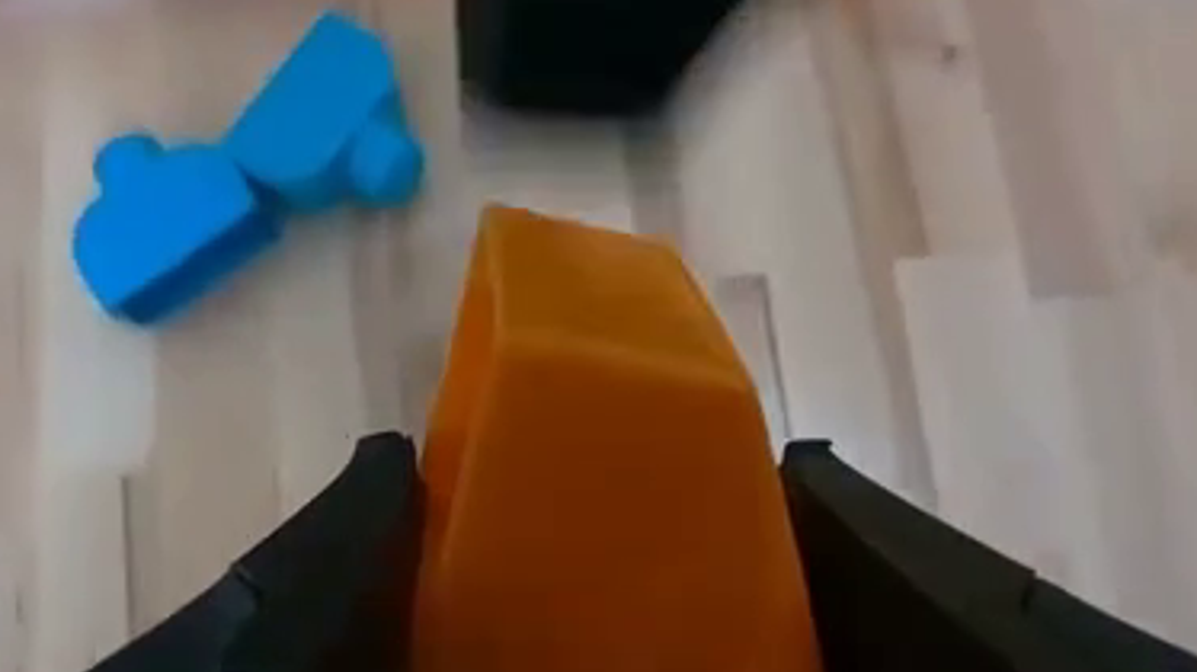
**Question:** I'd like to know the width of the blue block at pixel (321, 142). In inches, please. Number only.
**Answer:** 2.5

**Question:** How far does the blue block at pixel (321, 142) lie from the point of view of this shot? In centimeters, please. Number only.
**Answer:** 35.5

